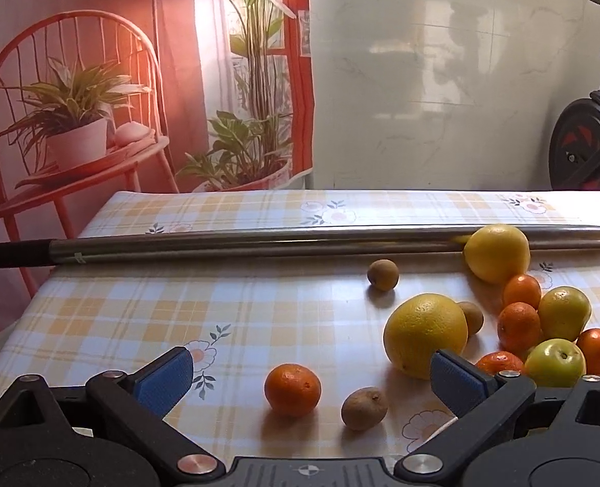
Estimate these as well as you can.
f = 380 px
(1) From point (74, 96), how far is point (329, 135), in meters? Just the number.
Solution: 0.945
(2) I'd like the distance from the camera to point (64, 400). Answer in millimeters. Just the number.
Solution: 82
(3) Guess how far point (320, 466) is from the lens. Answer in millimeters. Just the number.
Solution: 59
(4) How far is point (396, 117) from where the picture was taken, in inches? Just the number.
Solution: 53.6
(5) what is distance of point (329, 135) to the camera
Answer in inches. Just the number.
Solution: 55.0
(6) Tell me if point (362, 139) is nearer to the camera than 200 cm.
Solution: Yes.
